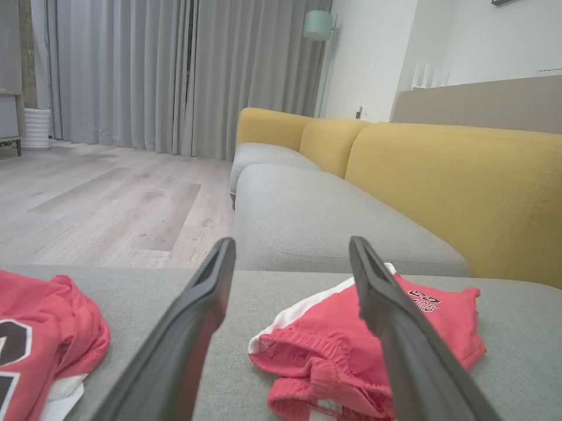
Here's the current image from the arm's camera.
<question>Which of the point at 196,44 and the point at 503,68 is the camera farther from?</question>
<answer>Probably the point at 196,44.</answer>
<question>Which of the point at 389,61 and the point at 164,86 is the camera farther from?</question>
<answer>Probably the point at 164,86.</answer>
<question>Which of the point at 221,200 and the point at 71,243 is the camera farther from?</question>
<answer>Probably the point at 221,200.</answer>
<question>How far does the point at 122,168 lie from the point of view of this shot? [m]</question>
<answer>Around 2.41 m.</answer>
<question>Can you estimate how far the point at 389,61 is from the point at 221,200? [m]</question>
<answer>I'd say 1.46 m.</answer>
